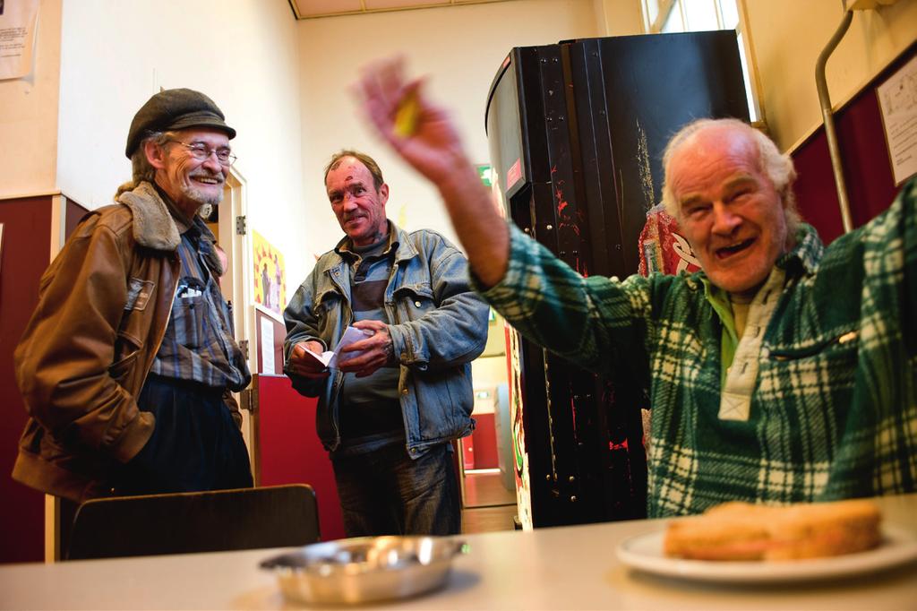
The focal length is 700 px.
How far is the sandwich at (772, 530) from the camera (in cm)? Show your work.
Opposite edges: (663, 534), (882, 529)
Actual span ≈ 14.2 cm
Span in the image = sqrt((882 - 663)^2 + (534 - 529)^2) = 219 px
Depth = focal length * actual span / span in the image = 700 * 14.2 / 219 = 45.4 cm
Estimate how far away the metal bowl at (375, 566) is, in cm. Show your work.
Opposite edges: (259, 567), (467, 548)
Actual span ≈ 14.2 cm
Span in the image = sqrt((467 - 259)^2 + (567 - 548)^2) = 209 px
Depth = focal length * actual span / span in the image = 700 * 14.2 / 209 = 47.6 cm
